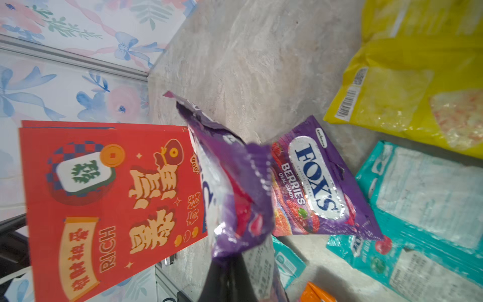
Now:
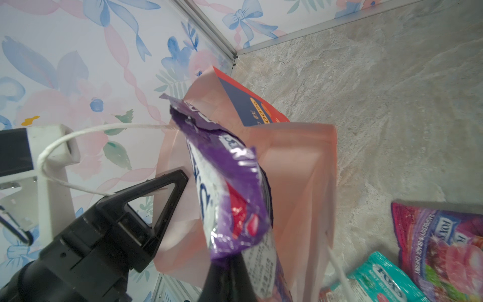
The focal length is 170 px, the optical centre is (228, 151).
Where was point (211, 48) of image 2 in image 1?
[123, 82]
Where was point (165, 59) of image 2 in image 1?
[80, 113]
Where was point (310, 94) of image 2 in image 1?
[187, 91]
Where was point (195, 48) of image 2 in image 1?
[106, 90]
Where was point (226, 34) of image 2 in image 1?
[129, 65]
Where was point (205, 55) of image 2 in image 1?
[120, 90]
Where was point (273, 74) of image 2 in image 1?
[166, 84]
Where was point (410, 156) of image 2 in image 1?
[239, 117]
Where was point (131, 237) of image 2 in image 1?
moved
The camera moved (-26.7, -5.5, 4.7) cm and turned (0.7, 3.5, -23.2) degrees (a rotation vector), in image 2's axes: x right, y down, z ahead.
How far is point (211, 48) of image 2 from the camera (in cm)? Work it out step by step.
Match in image 1: (123, 82)
Lens distortion: small, but non-square pixels can throw off triangulation
Depth ≈ 61.8 cm
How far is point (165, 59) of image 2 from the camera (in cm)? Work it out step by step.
Match in image 1: (80, 113)
Lens distortion: small, but non-square pixels can throw off triangulation
Depth ≈ 51.3 cm
